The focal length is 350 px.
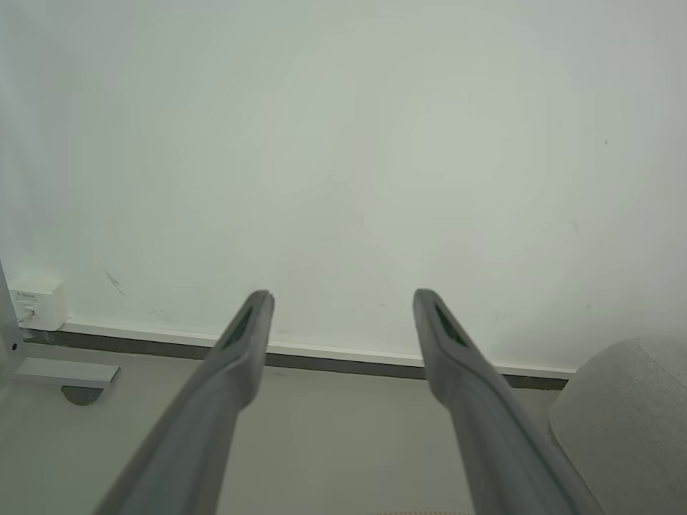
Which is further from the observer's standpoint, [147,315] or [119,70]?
[147,315]

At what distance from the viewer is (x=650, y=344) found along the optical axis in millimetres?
552

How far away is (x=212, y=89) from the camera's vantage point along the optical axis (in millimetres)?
554

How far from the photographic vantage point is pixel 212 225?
25.48 inches

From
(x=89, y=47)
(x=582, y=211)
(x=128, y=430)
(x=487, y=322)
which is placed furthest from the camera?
(x=487, y=322)

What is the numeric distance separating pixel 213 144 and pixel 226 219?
0.13m

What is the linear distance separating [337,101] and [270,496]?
65.6 cm

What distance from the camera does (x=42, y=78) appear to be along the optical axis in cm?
52.2

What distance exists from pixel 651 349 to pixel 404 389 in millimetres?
473

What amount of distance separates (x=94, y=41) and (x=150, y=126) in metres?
0.14

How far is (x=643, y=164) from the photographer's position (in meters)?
0.67

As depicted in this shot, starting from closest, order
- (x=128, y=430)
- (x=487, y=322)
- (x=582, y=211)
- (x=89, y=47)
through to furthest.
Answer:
(x=89, y=47) → (x=128, y=430) → (x=582, y=211) → (x=487, y=322)

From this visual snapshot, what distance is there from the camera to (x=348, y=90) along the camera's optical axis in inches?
22.55

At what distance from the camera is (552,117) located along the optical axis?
2.025 feet

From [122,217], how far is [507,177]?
2.348ft

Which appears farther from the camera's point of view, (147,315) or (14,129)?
(147,315)

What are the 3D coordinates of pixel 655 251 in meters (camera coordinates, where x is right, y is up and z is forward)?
(0.681, 0.014, 0.753)

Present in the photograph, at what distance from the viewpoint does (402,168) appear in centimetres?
63.3

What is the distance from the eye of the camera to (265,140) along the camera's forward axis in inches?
23.34

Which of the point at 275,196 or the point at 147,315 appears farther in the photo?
the point at 147,315

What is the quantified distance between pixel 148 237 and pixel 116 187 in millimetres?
104

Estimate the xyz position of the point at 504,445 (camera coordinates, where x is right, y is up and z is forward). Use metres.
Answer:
(0.029, -0.033, 0.060)

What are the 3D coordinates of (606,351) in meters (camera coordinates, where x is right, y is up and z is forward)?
(0.457, -0.163, 0.594)
